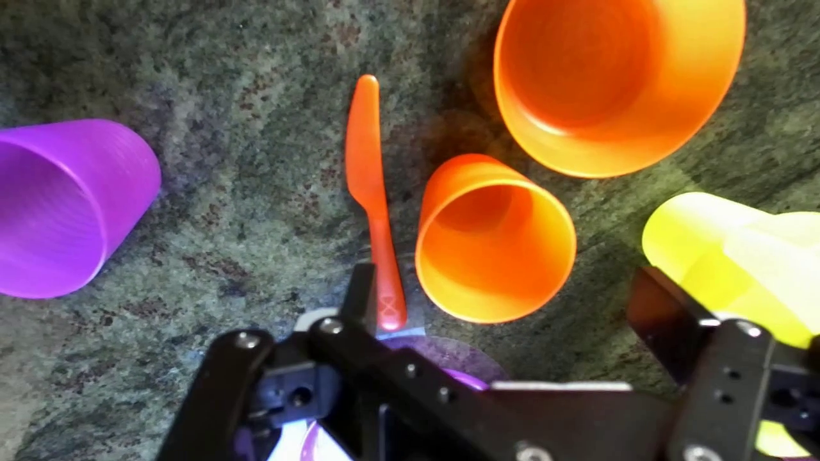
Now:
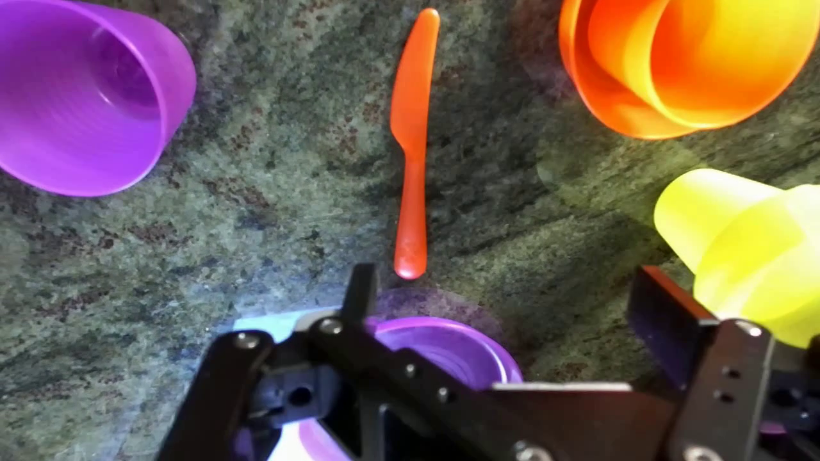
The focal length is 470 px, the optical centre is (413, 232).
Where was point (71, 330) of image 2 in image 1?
[88, 400]
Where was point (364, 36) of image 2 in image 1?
[309, 109]
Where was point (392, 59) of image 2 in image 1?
[339, 126]
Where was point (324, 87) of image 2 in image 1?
[279, 160]
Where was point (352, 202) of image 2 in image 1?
[325, 262]
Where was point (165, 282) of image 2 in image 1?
[163, 351]
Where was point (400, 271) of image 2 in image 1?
[382, 324]
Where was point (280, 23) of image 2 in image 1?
[229, 108]
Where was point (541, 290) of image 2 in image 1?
[533, 330]
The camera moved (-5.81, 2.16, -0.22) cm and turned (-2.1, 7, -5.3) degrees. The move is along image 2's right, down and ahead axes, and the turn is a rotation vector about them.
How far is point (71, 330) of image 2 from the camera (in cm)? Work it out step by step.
Same point in image 1: (88, 400)
Lens distortion: small
With the camera's turn undone = (88, 400) rotated by (2.1, -7, 5.3) degrees = (-16, 361)
Shift in x = -16 - 71 = -87 px
Pixels from centre = -16 - 413 = -429 px
Depth = (focal length * move right - pixels from centre * move ahead) / shift = (470 * (-5.81) - (-429) * (-0.22)) / (-87) = (-2730.7 - 94.38) / (-87) = -2825.08 / (-87) = 32.5 cm
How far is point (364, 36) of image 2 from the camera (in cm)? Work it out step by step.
Same point in image 1: (309, 109)
Lens distortion: small
With the camera's turn undone = (309, 109) rotated by (2.1, -7, 5.3) degrees = (259, 74)
Shift in x = 259 - 364 = -105 px
Pixels from centre = 259 - 413 = -154 px
Depth = (focal length * move right - pixels from centre * move ahead) / shift = (470 * (-5.81) - (-154) * (-0.22)) / (-105) = (-2730.7 - 33.88) / (-105) = -2764.58 / (-105) = 26.3 cm
